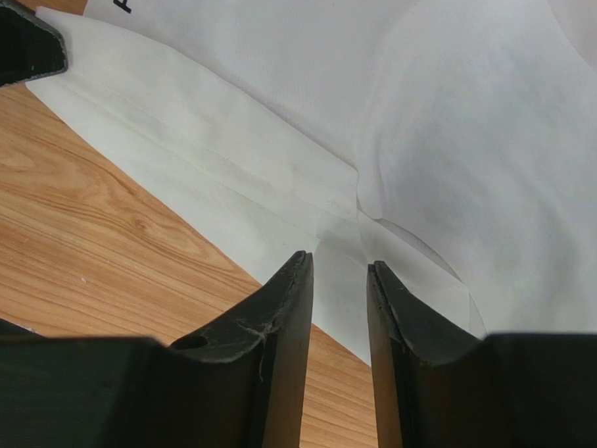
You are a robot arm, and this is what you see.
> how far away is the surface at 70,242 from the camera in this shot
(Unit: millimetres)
The camera is 195 millimetres from the surface at 70,242.
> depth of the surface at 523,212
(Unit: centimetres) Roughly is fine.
The camera is 14 centimetres from the surface at 523,212.
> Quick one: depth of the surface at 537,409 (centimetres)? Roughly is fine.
About 3 centimetres from the camera.
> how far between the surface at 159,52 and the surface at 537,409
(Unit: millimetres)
Best guess: 165 millimetres.
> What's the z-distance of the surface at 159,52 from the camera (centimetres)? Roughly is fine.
About 16 centimetres from the camera.
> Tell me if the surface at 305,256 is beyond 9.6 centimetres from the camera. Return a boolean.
True
